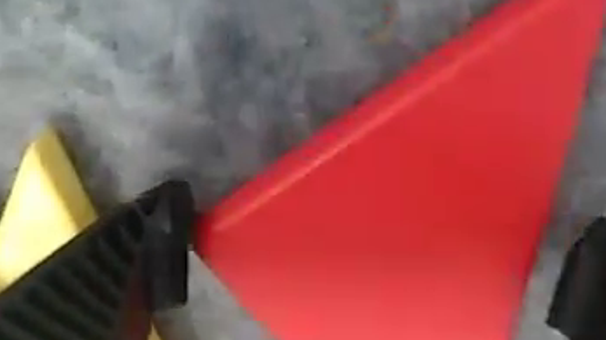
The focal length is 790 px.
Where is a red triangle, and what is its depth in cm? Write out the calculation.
Location: (381, 248)
Edge pixels: (288, 154), (540, 230)
Span in the image = sqrt((540 - 288)^2 + (230 - 154)^2) = 263 px
Physical span: about 3.6 cm
Distance from the camera = focal length * physical span / span in the image = 790 * 3.6 / 263 = 10.8 cm
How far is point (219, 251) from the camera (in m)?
0.111
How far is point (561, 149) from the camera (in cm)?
10.5
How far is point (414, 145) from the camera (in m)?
0.105
